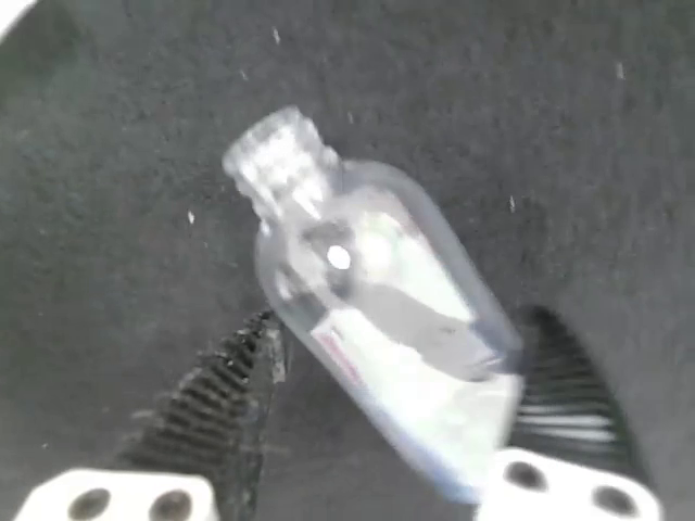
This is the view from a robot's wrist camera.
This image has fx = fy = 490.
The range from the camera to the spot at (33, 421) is 150 millimeters.
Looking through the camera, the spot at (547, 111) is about 122 millimeters away.
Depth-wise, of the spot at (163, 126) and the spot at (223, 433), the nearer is the spot at (223, 433).
